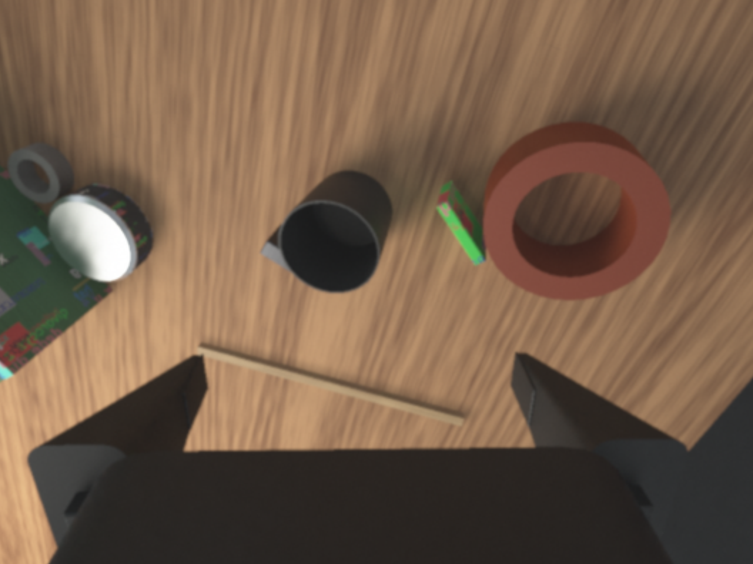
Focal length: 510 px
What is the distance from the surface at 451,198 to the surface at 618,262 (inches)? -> 5
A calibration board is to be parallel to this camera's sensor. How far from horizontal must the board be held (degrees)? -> 34
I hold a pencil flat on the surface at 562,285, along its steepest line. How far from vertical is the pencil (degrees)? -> 90
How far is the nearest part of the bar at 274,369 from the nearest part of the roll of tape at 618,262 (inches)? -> 7
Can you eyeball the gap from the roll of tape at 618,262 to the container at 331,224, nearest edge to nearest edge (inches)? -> 3
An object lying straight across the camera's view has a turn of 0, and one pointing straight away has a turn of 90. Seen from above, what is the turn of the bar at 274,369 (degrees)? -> 9
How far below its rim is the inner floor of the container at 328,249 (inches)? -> 3
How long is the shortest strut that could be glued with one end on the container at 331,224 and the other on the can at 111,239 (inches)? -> 6
